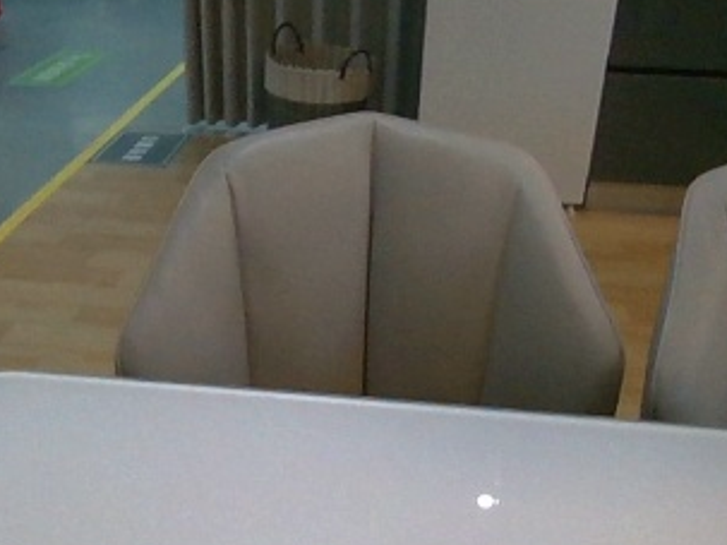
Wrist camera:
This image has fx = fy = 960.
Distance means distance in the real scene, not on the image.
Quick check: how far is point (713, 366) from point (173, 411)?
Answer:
roughly 19.5 inches
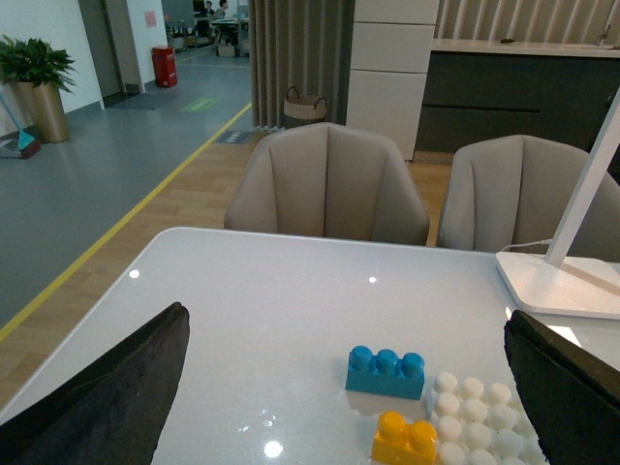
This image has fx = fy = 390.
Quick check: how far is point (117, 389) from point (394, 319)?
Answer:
roughly 23.8 inches
